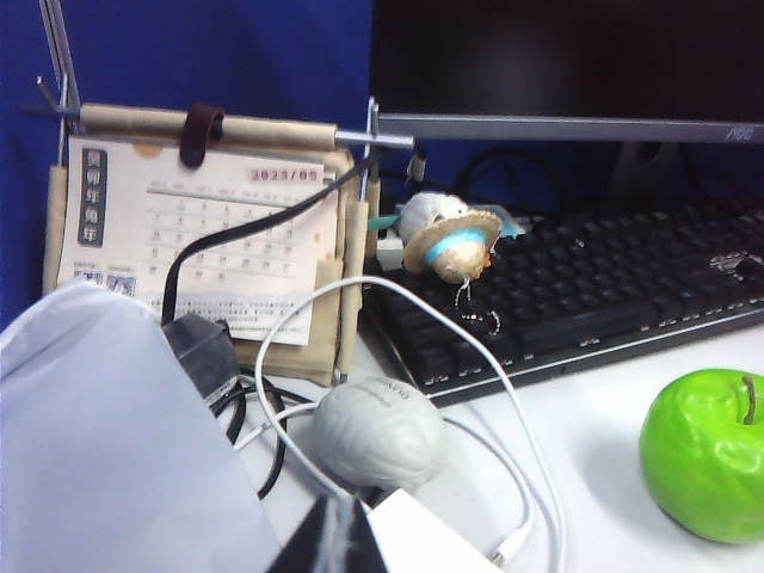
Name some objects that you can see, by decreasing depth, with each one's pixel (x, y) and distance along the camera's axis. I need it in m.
- black computer monitor: [645, 71], 0.409 m
- black keyboard: [574, 294], 0.403 m
- straw hat keychain: [441, 233], 0.369 m
- desk calendar: [131, 208], 0.340 m
- white cable: [302, 408], 0.321 m
- black power adapter: [204, 349], 0.301 m
- white cable: [517, 538], 0.257 m
- green apple: [702, 436], 0.250 m
- white power adapter: [408, 537], 0.227 m
- white cloth: [112, 458], 0.220 m

